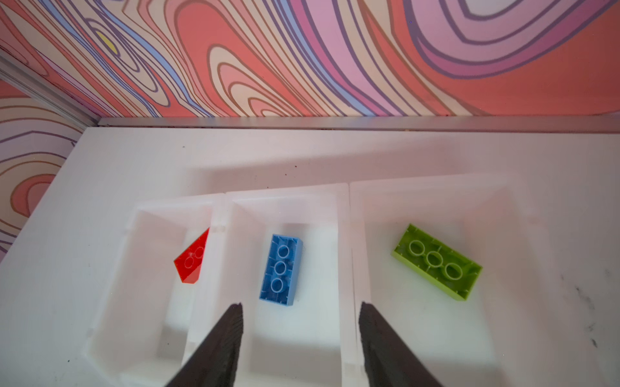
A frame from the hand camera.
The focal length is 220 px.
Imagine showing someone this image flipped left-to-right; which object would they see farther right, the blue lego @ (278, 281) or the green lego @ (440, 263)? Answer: The blue lego
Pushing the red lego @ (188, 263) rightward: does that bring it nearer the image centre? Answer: Yes
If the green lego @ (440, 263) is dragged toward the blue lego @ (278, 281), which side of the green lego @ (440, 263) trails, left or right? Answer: Right
